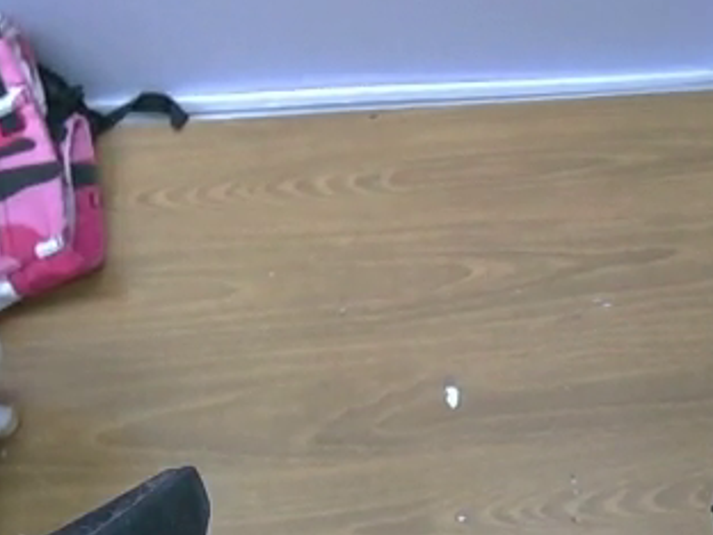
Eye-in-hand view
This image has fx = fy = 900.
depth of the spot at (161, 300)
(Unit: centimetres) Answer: Looks like 60.9cm.
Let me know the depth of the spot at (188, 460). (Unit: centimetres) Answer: Its depth is about 55.3cm.
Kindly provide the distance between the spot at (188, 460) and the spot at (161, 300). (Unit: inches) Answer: It's about 4.4in.
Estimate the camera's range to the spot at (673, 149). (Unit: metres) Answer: It's 0.611m away.
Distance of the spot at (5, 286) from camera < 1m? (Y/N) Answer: Y.
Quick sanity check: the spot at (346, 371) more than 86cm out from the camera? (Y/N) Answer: N.
